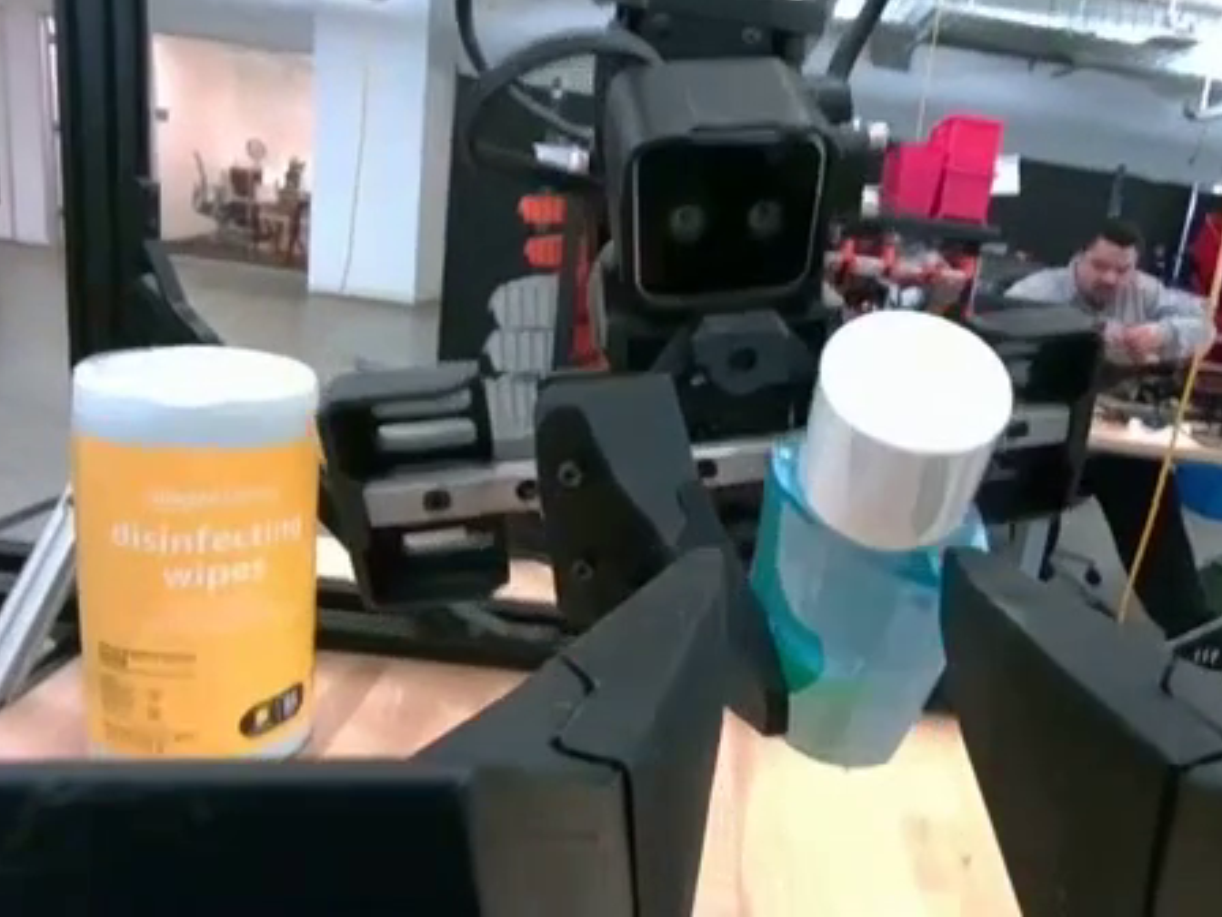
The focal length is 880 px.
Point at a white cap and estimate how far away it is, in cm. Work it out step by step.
Location: (915, 394)
Edges: (883, 550), (930, 314)
Apparent span = sqrt((930 - 883)^2 + (550 - 314)^2) = 241 px
True span: about 3.0 cm
Distance = focal length * true span / apparent span = 880 * 3.0 / 241 = 11.0 cm
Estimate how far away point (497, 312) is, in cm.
277.7
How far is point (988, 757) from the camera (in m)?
0.090
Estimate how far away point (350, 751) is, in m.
0.499
